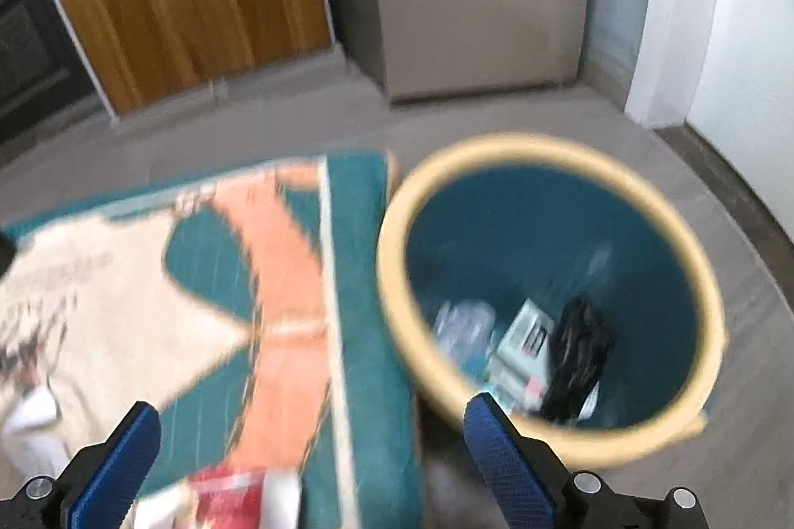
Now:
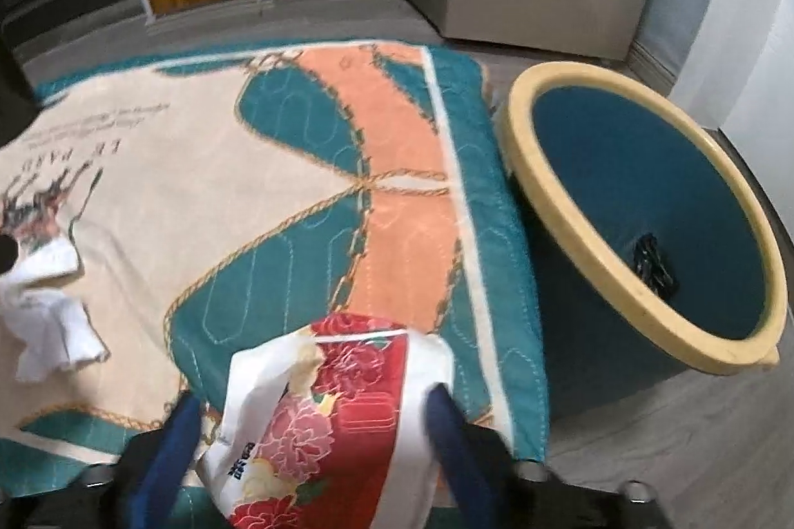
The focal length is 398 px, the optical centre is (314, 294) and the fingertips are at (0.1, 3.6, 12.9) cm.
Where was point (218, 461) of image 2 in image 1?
out of view
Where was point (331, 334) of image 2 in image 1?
[204, 485]
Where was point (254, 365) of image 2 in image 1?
[149, 507]
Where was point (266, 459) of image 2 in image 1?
out of view
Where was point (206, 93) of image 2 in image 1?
[140, 244]
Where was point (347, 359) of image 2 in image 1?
[216, 501]
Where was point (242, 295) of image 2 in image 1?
[167, 440]
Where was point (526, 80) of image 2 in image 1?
[409, 186]
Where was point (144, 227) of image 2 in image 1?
[99, 379]
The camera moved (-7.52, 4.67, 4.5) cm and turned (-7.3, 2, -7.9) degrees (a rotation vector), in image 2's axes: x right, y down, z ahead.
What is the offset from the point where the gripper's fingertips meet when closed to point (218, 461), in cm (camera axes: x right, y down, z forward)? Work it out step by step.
In image 1: out of view, so can't triangulate
Depth ~ 11.8 cm
Right of the camera ~ -3.1 cm
Down from the camera ~ 5.4 cm
Offset = (right, down, depth) - fingertips = (-3.1, 5.4, 11.8) - (0.1, 3.6, 12.9) = (-3.2, 1.8, -1.1) cm
Would closing now pinch that exact spot? maybe
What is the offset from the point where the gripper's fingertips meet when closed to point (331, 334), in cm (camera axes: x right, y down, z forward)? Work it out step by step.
In image 1: (204, 485)
Lens distortion: too large to triangulate
Depth ~ 13.3 cm
Right of the camera = (x - centre x) * depth / focal length = (331 - 314) * 13.3 / 398 = 0.6 cm
Down from the camera = (y - centre y) * depth / focal length = (334 - 294) * 13.3 / 398 = 1.3 cm
Offset = (right, down, depth) - fingertips = (0.6, 1.3, 13.3) - (0.1, 3.6, 12.9) = (0.5, -2.3, 0.4) cm
Would closing now pinch that exact spot? no
